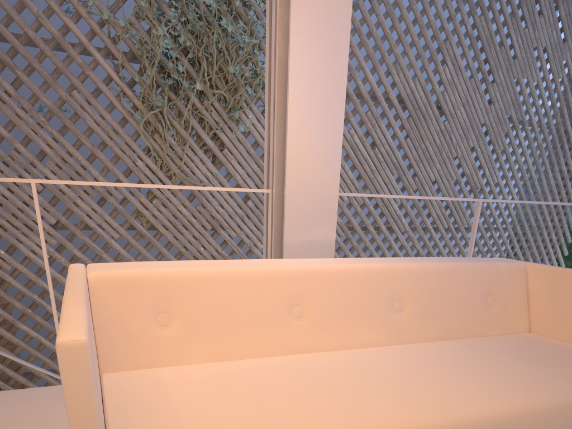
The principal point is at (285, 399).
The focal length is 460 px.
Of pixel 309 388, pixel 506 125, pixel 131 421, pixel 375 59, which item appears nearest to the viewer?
pixel 131 421

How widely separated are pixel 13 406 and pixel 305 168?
903 mm

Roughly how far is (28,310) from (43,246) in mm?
1479

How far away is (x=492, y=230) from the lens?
3.70 m

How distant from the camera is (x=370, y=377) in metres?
0.71

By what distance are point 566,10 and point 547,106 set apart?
1.91 feet

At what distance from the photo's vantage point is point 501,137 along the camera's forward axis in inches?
134

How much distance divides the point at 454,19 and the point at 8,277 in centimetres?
307

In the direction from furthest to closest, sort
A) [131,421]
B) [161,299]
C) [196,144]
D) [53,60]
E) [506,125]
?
[506,125], [196,144], [53,60], [161,299], [131,421]

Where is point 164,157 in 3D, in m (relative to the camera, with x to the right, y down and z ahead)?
(-0.63, -1.26, 2.38)

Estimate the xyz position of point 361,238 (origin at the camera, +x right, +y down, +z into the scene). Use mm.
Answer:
(520, -1103, 3158)

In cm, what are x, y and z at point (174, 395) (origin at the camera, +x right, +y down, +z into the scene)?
(-15, 0, 63)

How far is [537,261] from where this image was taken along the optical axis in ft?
13.5

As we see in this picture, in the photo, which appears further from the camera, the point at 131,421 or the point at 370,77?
the point at 370,77

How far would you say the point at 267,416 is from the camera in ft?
1.89

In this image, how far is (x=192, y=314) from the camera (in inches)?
30.4

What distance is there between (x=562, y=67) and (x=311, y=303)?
4.01m

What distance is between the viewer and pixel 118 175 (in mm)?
2316

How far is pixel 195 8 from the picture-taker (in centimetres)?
220

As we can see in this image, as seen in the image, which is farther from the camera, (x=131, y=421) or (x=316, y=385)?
(x=316, y=385)

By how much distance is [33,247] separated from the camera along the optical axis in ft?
7.40

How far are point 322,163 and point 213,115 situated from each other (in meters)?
1.50
